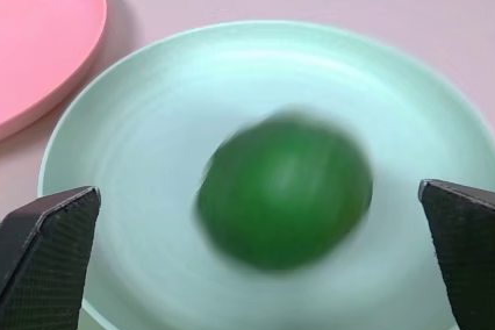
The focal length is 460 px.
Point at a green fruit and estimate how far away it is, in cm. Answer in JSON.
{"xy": [285, 191], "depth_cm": 16.8}
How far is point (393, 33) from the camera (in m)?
0.27
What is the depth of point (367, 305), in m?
0.16
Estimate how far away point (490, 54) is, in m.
0.26
